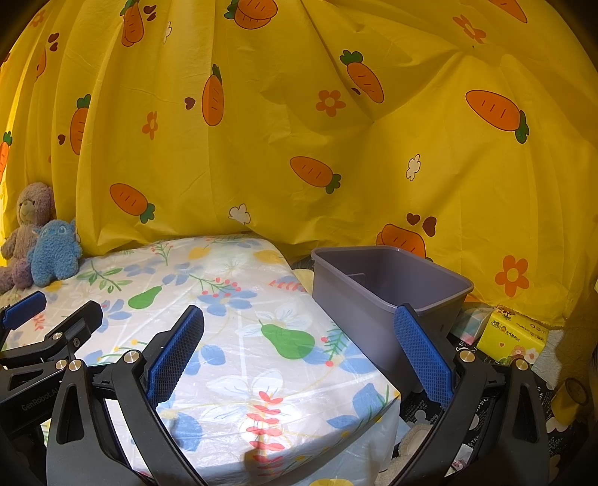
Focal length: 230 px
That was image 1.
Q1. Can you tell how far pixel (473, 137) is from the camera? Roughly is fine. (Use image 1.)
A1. 35 cm

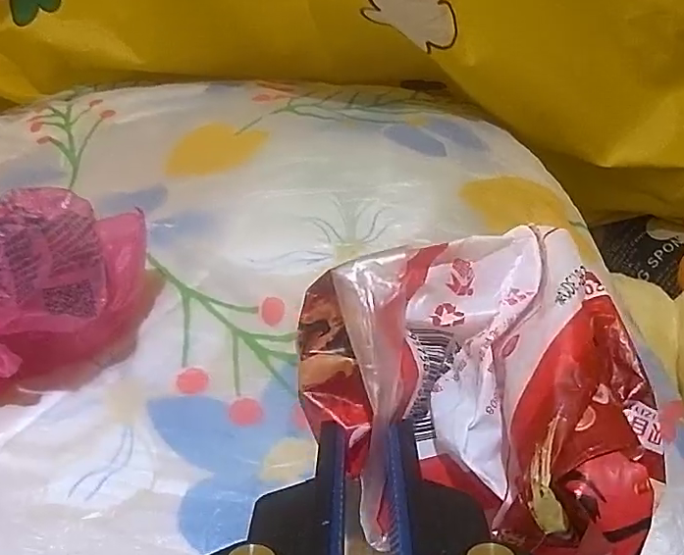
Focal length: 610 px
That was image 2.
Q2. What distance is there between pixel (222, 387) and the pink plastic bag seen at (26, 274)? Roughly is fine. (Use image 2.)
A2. 8 cm

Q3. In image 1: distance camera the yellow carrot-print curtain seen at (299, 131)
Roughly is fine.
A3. 62 cm

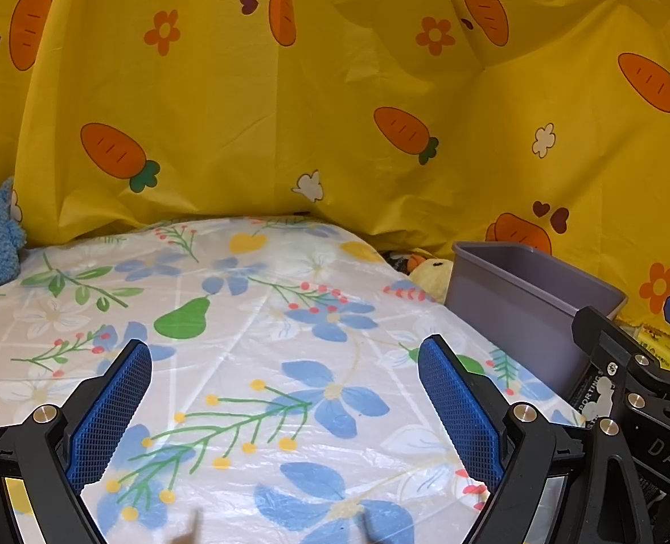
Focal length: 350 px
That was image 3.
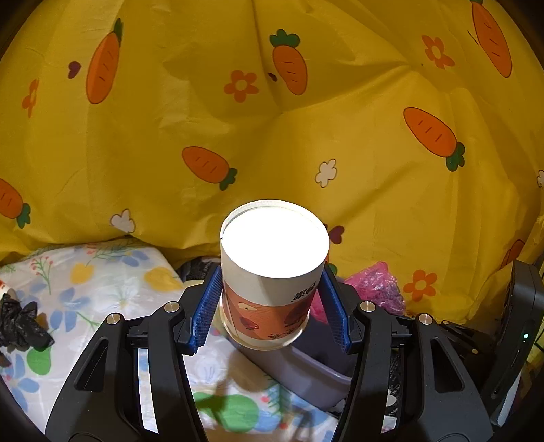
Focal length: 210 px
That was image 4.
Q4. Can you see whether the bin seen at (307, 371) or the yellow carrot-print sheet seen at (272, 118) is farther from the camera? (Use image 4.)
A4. The yellow carrot-print sheet

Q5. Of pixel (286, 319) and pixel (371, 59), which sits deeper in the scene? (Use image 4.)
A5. Pixel (371, 59)

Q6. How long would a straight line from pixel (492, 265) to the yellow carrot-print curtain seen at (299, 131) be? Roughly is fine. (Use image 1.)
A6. 62 cm

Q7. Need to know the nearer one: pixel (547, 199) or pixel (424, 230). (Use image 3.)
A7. Pixel (547, 199)

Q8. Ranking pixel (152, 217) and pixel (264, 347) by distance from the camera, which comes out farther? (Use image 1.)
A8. Pixel (152, 217)

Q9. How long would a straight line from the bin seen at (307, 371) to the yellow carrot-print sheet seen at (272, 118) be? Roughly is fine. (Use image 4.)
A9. 57 cm

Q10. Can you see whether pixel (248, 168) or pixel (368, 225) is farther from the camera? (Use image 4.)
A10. Pixel (248, 168)

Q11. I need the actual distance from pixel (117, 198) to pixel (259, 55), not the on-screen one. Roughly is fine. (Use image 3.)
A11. 36 cm

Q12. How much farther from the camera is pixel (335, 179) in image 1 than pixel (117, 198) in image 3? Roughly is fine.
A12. 17 cm

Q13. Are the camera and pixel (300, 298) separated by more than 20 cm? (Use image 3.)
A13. Yes

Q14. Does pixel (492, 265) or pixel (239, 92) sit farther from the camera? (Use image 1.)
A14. Pixel (239, 92)

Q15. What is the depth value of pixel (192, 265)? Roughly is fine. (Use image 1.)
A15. 50 cm

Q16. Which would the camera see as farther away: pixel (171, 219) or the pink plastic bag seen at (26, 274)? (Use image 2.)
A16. Pixel (171, 219)

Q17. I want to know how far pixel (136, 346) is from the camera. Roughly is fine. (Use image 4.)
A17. 6 cm

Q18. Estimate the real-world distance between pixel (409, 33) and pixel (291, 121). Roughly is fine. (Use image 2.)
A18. 9 cm

